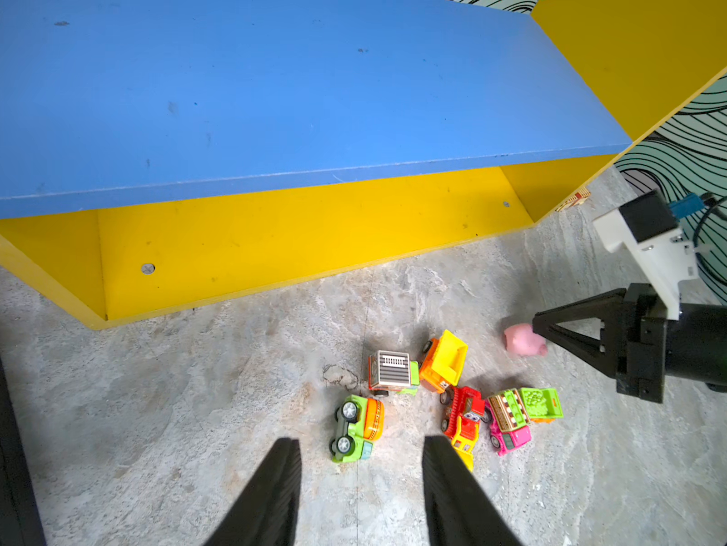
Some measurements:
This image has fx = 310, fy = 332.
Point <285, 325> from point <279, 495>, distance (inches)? 8.4
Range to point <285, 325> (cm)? 27.7
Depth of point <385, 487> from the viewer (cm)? 24.6
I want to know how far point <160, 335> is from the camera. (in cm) 24.5
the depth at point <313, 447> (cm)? 24.3
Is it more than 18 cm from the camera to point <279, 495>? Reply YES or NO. NO
